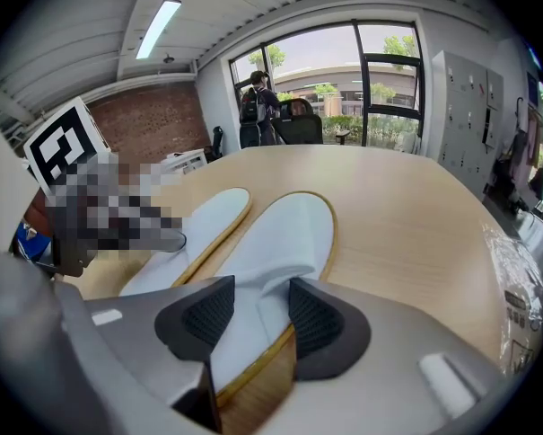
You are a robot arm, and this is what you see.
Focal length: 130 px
Q: what's the real distance the spot at pixel 321,228 to the spot at pixel 328,191
Roughly is fine. Answer in a sentence.
A: I get 116 mm.
Q: Find which of the spot at pixel 234,184 and the spot at pixel 321,228 lies farther from the camera. Answer in a sentence.
A: The spot at pixel 234,184 is more distant.
Q: Of the spot at pixel 209,149 and the spot at pixel 328,191, which has the smaller depth? Tell me briefly.
A: Going with the spot at pixel 328,191.
Q: For this photo, is the spot at pixel 352,161 or the spot at pixel 225,110 closer to the camera? Tell me briefly.
A: the spot at pixel 352,161
Q: camera to the spot at pixel 297,177 distance pls
Roughly is fine. Answer in a sentence.
A: I'd estimate 293 mm.
